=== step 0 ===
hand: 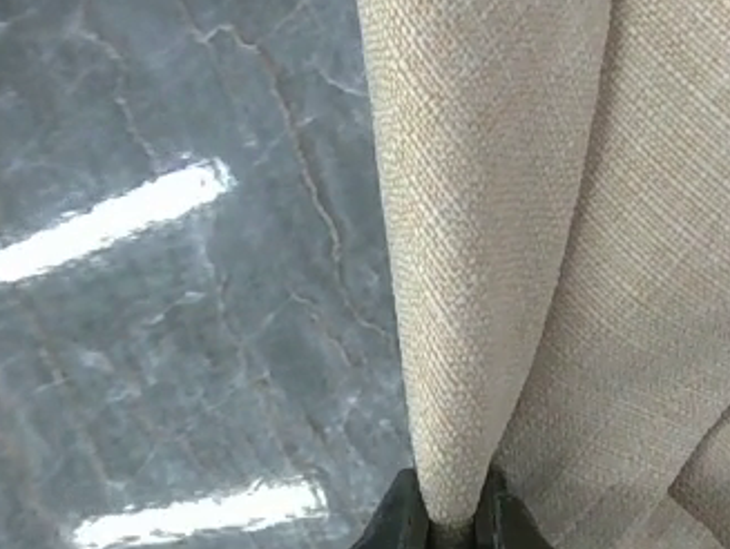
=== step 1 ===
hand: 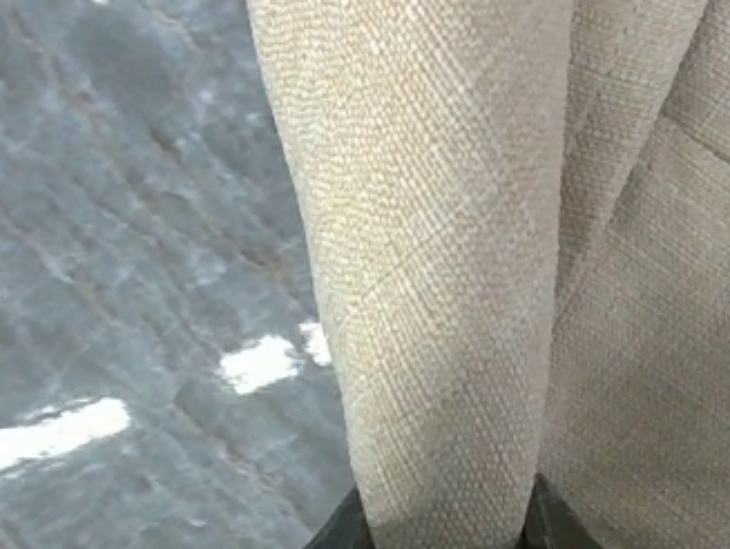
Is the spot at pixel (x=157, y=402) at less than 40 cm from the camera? Yes
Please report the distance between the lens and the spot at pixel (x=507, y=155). 10.6 cm
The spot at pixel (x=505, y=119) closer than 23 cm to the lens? Yes
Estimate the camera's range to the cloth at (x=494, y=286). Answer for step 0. 12.0 cm
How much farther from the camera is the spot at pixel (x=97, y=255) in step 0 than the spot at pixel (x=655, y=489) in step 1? 7.1 cm
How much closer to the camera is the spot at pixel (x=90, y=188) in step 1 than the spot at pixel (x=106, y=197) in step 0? 4.3 cm
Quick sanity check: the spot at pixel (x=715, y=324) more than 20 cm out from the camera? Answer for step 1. No
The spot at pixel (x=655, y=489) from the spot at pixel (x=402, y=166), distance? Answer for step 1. 7.5 cm
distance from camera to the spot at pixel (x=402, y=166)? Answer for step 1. 10.4 cm
